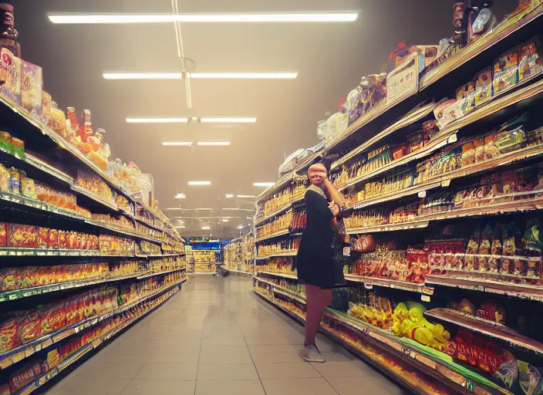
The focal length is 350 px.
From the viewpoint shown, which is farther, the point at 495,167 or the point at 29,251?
the point at 29,251

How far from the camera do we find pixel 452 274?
219 cm

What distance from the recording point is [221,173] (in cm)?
1338

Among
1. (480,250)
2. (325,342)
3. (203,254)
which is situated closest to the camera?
(480,250)

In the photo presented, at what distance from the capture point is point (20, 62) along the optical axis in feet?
7.84

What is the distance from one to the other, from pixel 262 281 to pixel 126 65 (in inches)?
218

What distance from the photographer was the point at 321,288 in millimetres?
3328

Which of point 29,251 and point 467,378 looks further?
point 29,251

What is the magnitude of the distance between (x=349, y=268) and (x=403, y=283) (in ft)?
3.69

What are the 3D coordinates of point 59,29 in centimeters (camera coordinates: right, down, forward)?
(-289, -229, 481)

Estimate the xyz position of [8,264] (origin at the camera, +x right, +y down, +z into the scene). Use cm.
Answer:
(-216, 55, 290)

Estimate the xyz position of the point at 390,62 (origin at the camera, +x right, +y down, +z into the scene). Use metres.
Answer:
(1.06, -1.20, 3.15)

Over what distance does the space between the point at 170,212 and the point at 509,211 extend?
26.0 meters

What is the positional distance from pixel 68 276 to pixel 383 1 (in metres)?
4.64

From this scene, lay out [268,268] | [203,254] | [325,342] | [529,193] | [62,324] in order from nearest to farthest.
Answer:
[529,193] < [62,324] < [325,342] < [268,268] < [203,254]

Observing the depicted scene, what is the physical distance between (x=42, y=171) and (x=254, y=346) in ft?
8.99

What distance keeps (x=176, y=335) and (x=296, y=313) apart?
1802mm

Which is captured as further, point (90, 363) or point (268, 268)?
point (268, 268)

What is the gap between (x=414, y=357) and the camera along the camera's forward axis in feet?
7.61

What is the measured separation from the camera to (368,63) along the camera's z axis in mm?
5848

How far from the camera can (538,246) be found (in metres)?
1.70

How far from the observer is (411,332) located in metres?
2.58

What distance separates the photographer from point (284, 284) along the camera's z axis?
656 centimetres
